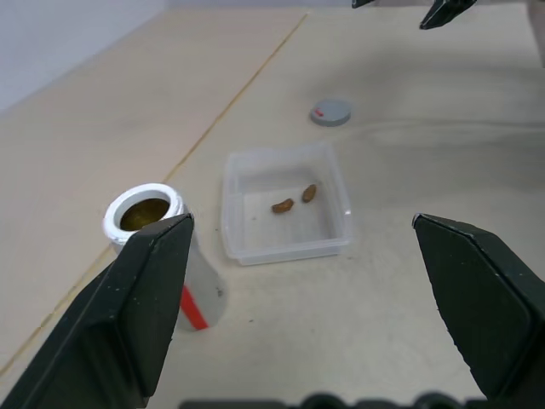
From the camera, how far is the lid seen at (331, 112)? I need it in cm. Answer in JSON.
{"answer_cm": 39.9}
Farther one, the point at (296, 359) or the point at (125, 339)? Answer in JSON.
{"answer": "point at (296, 359)"}
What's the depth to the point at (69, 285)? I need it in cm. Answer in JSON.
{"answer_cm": 27.6}
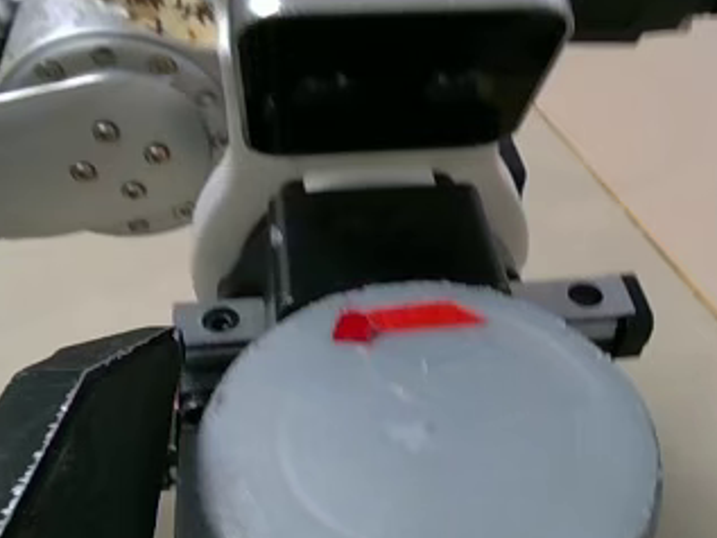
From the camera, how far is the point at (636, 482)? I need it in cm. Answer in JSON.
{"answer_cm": 8.6}
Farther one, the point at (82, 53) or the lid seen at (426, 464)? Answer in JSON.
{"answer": "point at (82, 53)"}
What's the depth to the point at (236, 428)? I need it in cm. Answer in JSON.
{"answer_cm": 9.0}
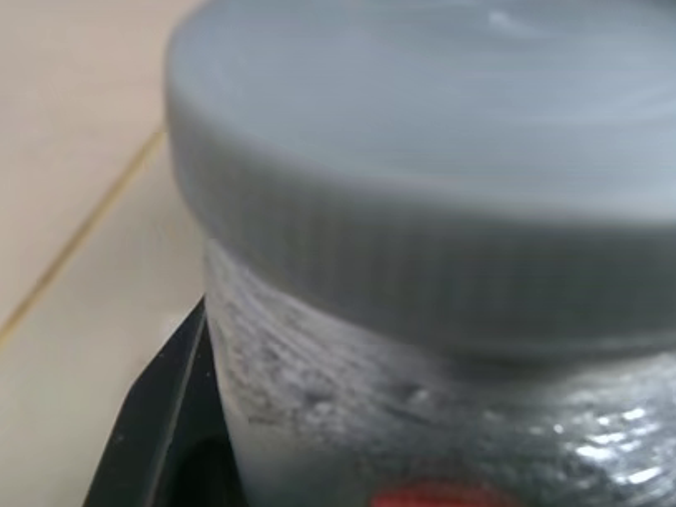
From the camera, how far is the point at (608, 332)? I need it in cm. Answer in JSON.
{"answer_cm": 7.2}
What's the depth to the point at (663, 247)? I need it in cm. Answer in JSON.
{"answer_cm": 7.8}
